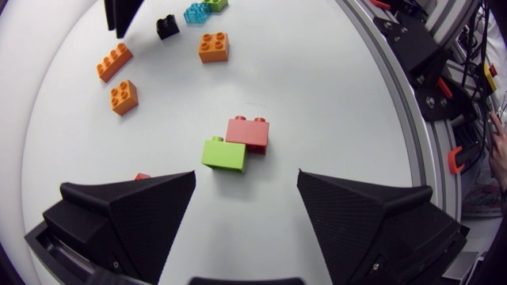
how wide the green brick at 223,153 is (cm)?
2.0 centimetres, roughly.

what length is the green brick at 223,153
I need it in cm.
3.1 centimetres end to end.

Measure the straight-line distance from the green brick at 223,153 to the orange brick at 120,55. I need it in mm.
approx 228 millimetres

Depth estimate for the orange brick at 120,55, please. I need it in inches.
The camera is 8.2 inches from the orange brick at 120,55.

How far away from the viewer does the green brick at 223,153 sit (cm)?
The green brick at 223,153 sits about 13.0 centimetres away.

